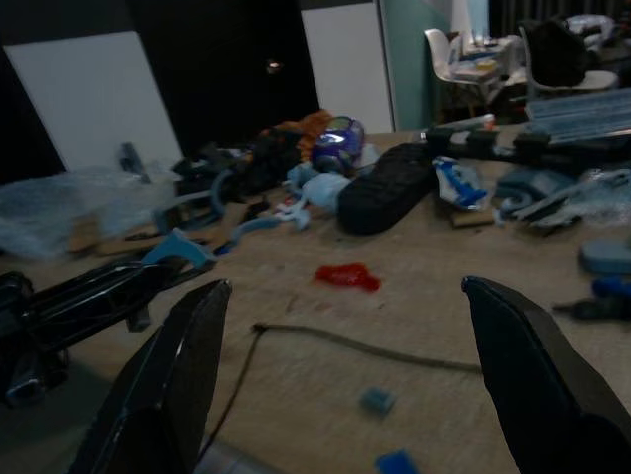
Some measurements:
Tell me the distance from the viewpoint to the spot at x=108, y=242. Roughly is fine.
568 mm
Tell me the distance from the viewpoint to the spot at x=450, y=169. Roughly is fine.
473 mm
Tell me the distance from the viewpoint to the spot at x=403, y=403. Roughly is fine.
237 mm
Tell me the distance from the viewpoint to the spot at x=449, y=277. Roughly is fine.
332 mm
